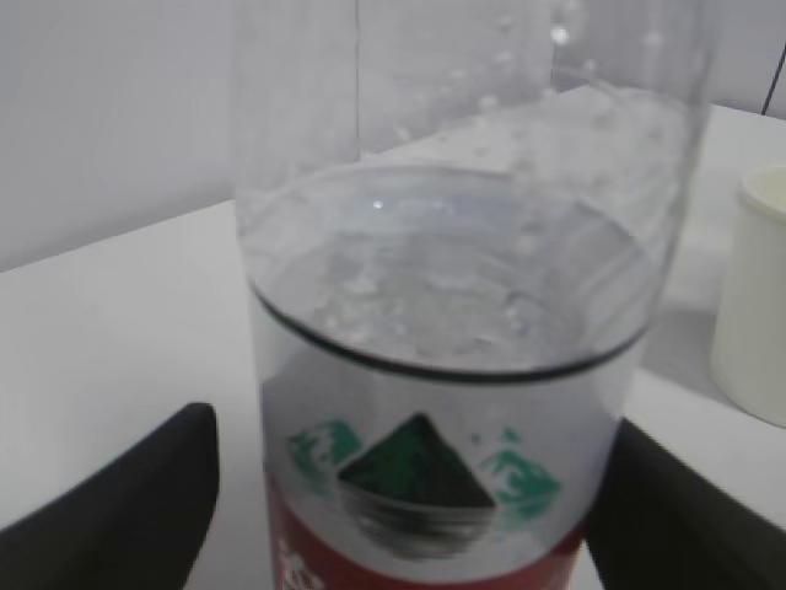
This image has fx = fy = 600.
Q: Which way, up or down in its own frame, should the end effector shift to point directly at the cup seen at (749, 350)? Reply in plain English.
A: To aim directly at the cup seen at (749, 350), the end effector must shift, in its own frame, down.
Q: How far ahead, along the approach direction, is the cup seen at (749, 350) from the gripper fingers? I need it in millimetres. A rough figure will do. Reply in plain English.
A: Measured along the approach axis, the fingertips are short of the cup seen at (749, 350) by 106 millimetres.
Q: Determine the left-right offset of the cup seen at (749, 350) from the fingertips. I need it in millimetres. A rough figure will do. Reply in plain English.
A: The arm's lateral step to align the jaws with the cup seen at (749, 350) is 133 millimetres to the right.
